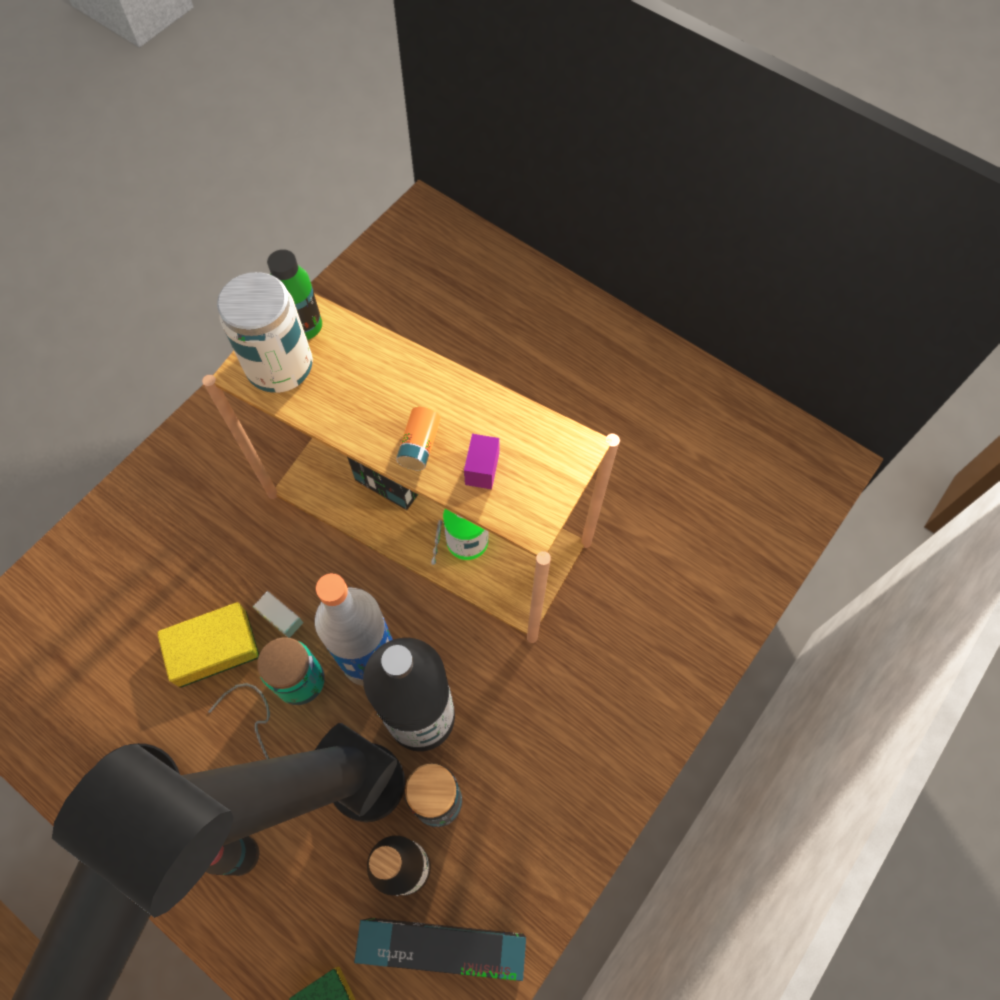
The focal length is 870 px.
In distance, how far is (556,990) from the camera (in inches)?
64.56

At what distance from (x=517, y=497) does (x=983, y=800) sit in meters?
1.434

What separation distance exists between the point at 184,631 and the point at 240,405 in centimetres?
36.9

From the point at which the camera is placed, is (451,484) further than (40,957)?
Yes

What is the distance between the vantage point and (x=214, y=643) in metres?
1.139

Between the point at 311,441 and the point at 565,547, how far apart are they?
41.0 cm

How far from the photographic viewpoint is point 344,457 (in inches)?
50.70

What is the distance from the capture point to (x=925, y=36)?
2705 millimetres

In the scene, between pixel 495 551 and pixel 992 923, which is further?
pixel 992 923

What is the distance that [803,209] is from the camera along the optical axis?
104.7 cm

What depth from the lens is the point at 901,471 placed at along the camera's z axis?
2088 millimetres

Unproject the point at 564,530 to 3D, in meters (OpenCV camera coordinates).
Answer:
(0.092, 0.044, 1.241)

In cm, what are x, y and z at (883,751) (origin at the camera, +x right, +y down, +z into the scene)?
(40.2, 26.4, 91.2)

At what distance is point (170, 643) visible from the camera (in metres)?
1.139

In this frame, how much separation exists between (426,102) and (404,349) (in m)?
0.557

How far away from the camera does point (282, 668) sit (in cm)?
105.8

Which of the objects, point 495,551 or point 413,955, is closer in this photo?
point 413,955
